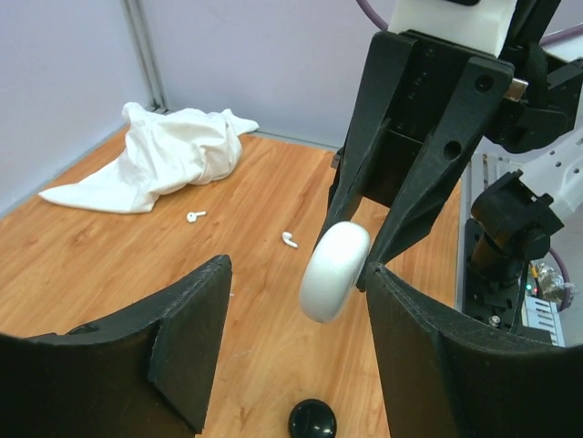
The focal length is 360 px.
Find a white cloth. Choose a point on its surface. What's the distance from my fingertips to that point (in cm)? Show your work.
Where the fingertips would meet: pixel (295, 266), depth ~ 14.9 cm
White cloth: pixel (187, 146), depth ~ 60.3 cm
Forward = object depth - fingertip depth = 60.3 - 14.9 = 45.4 cm
Right of the fingertips ~ -18.6 cm
Down from the fingertips ~ -14.7 cm
Straight-line distance = sqrt(forward**2 + right**2 + down**2) = sqrt(45.4**2 + (-18.6)**2 + (-14.7)**2) = 51.2 cm
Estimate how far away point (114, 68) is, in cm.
75.7
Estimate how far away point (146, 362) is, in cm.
7.0
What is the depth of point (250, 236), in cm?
55.3
